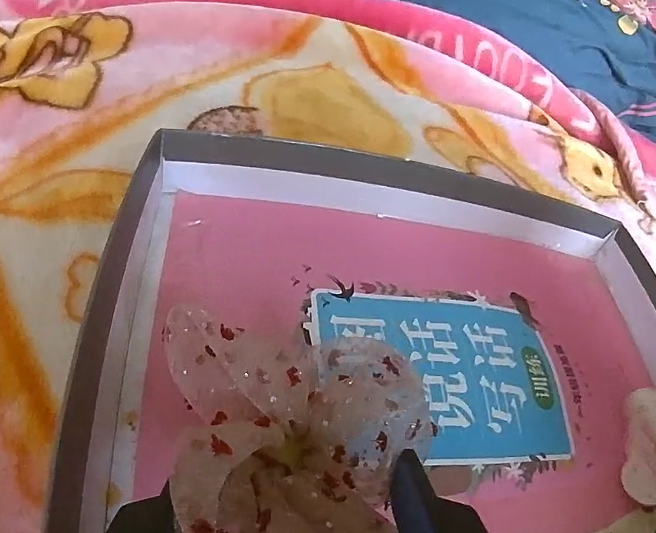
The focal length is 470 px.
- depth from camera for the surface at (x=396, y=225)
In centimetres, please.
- 26.4 centimetres.
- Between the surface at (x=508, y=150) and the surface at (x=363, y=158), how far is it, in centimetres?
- 19.2 centimetres or so.
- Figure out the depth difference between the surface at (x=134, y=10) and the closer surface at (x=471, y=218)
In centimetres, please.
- Depth difference is 10.6 centimetres.
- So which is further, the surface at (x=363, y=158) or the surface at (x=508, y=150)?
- My answer is the surface at (x=508, y=150).
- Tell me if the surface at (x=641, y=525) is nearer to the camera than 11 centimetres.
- No
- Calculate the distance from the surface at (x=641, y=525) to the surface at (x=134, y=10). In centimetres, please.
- Roughly 54.2 centimetres in a straight line.
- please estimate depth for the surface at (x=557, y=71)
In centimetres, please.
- 44.6 centimetres.
